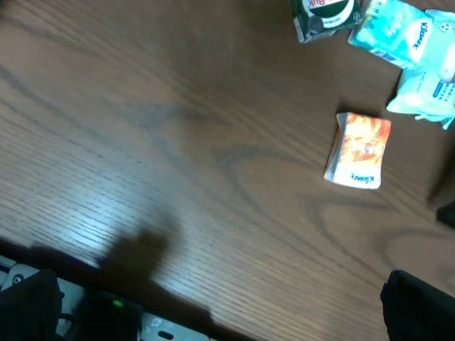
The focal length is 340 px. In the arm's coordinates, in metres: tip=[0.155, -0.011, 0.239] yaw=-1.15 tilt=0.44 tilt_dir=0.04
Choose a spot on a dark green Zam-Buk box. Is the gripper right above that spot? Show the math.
Dark green Zam-Buk box: at (326, 13)
Where the gripper would land: (175, 192)
Gap right in the picture: about 0.146 m
Gap up in the picture: about 0.180 m
Picture right, in the arm's axes = (cos(yaw), sin(yaw)) = (cos(-1.15), sin(-1.15)) = (0.408, -0.913)
Picture up, in the arm's axes = (-sin(yaw), cos(yaw)) = (0.913, 0.408)
Move = gap right * picture right + gap up * picture up = 0.146 * (0.408, -0.913) + 0.180 * (0.913, 0.408) = (0.224, -0.060) m
Target = tip + move = (0.155, -0.011) + (0.224, -0.060) = (0.379, -0.071) m
Distance to move = sqrt(0.224^2 + (-0.060)^2) = 0.232 m
Lined up (within 0.02 m)? 0.232 >= 0.02, so no
